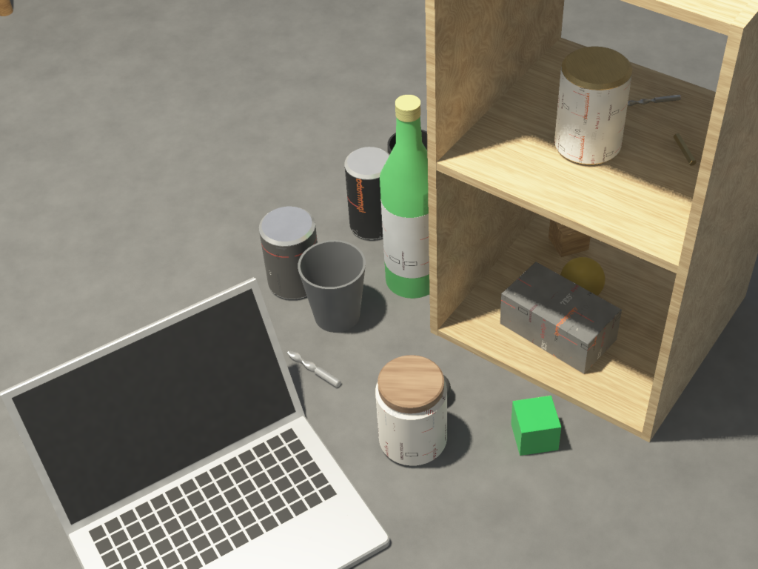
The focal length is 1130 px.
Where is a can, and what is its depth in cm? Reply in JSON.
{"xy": [365, 191], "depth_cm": 153.2}
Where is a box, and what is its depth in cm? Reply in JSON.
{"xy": [559, 316], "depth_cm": 139.8}
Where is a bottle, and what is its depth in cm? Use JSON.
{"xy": [406, 205], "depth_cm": 140.0}
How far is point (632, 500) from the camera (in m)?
1.297
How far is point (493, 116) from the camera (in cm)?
131.1
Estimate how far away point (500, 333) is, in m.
1.462
